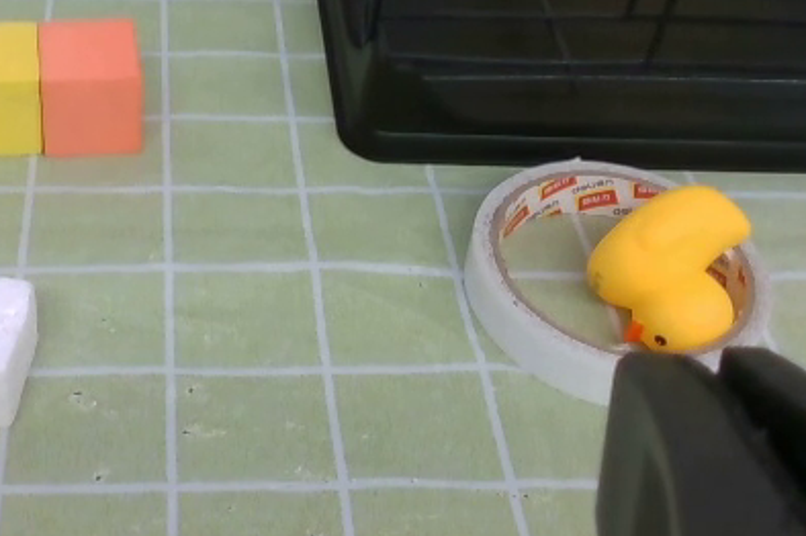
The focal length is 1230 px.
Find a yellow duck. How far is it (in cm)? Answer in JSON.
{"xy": [669, 264], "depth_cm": 39.9}
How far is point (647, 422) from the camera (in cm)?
10.0
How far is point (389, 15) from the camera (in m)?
0.494
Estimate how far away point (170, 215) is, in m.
0.452
